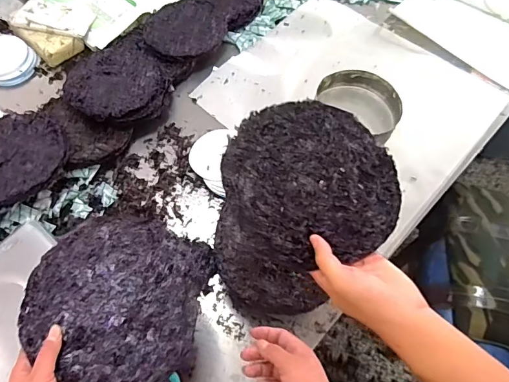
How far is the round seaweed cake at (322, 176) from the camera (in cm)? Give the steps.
Endpoints: (223, 186), (399, 186)
True size ≈ 20.9 cm
Size in pixels = 399 - 223 = 176 px
Focal length ≈ 400 px
Distance = focal length * true size / size in pixels = 400 * 20.9 / 176 = 47.5 cm
